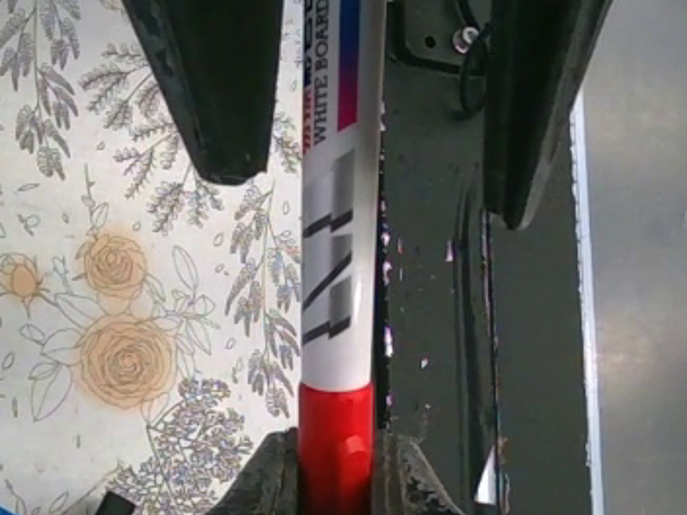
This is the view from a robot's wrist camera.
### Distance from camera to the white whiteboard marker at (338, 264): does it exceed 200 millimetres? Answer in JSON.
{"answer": false}

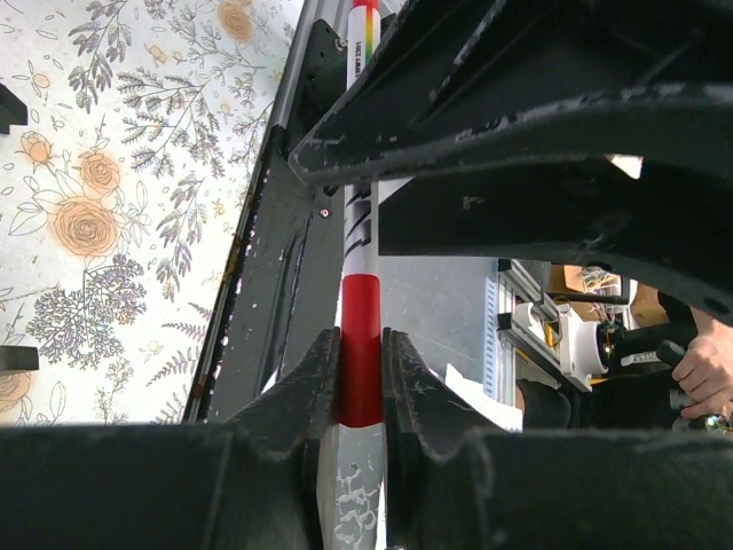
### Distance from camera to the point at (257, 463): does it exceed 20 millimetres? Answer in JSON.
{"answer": true}

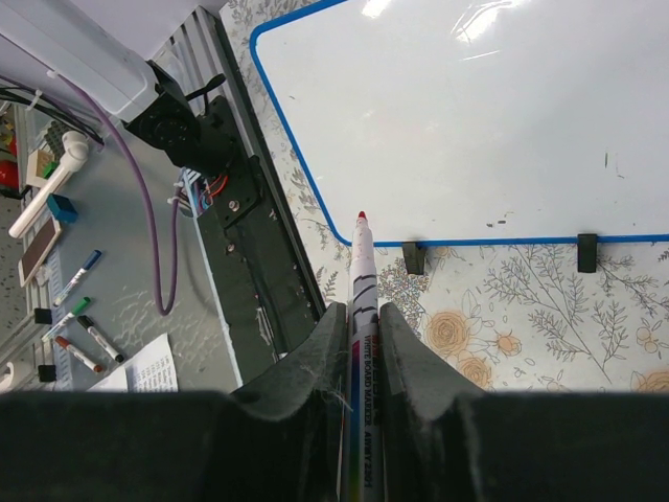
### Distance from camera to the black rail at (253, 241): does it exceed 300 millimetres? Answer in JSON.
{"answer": true}

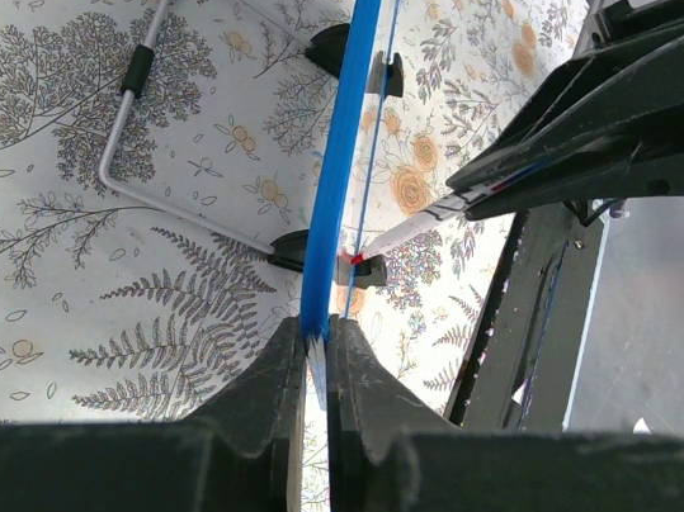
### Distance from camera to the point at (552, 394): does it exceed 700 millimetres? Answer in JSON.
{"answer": false}

